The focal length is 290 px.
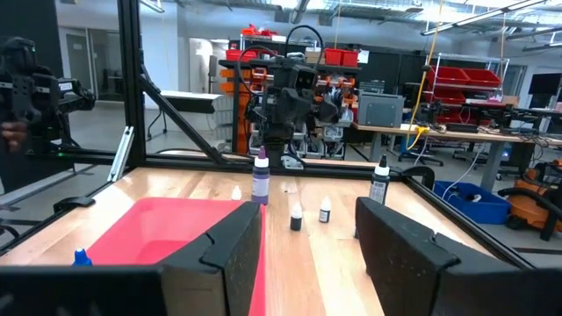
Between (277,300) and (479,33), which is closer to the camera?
(277,300)

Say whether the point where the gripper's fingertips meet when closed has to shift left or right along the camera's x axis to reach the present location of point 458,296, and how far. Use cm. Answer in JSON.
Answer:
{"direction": "right", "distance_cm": 2.4}

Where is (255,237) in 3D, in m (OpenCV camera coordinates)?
(-0.008, 0.024, 0.087)

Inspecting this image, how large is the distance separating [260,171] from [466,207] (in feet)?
7.245

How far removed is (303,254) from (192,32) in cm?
467.7

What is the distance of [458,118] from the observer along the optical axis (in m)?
2.927

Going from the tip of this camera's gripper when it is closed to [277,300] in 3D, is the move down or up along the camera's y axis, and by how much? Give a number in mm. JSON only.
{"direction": "down", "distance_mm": 150}

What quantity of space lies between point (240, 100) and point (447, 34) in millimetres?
3728

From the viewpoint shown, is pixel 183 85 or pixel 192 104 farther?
pixel 183 85

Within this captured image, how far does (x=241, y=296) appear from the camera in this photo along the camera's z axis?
0.073 metres

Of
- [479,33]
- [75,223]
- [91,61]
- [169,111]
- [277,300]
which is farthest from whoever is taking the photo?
[479,33]

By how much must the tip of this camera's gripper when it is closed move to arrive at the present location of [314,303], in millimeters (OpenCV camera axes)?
(30, 153, 227)

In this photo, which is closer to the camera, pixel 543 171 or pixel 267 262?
pixel 267 262

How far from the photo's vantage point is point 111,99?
405.9 cm

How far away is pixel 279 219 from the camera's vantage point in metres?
0.531

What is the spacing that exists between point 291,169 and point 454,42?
15.487ft

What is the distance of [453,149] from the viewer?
3.948 metres

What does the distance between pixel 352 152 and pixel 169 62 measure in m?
3.240

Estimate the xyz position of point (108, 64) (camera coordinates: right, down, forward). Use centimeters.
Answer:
(-239.6, -131.3, 394.1)

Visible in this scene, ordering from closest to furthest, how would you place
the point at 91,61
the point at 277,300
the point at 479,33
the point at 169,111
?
the point at 277,300 < the point at 169,111 < the point at 91,61 < the point at 479,33

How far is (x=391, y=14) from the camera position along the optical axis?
13.467 ft

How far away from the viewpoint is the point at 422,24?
420.8 cm

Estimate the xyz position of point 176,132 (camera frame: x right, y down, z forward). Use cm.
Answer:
(-128.6, -31.7, 351.2)

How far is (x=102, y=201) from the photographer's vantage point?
1.796 feet

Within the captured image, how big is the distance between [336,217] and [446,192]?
2.226 m

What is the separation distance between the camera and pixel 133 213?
0.388m

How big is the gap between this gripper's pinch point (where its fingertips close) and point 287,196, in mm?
541
